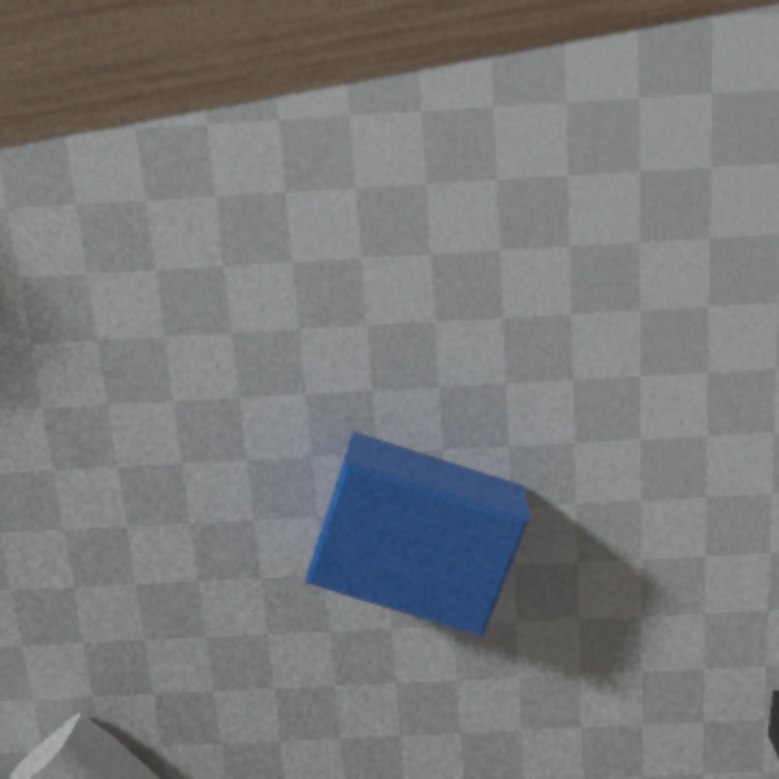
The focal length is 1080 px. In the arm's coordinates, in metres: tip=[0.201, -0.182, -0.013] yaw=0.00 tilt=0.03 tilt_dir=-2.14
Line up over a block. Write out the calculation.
Block: at (418, 535)
Spot straight below the gripper: (354, 533)
Offset right in the picture ~ 0.008 m
Offset up in the picture ~ 0.000 m
Picture right, in the arm's axes = (cos(yaw), sin(yaw)) = (cos(0.00), sin(0.00)) = (1.000, 0.000)
Picture up, in the arm's axes = (-sin(yaw), cos(yaw)) = (0.000, 1.000)
Move = offset right * picture right + offset up * picture up = 0.008 * (1.000, 0.000) + 0.000 * (0.000, 1.000) = (0.008, 0.000) m
Target = tip + move = (0.201, -0.182) + (0.008, 0.000) = (0.209, -0.182) m
Length of the move = sqrt(0.008**2 + 0.000**2) = 0.008 m
Lined up already (within 0.02 m)? 0.008 < 0.02, so yes
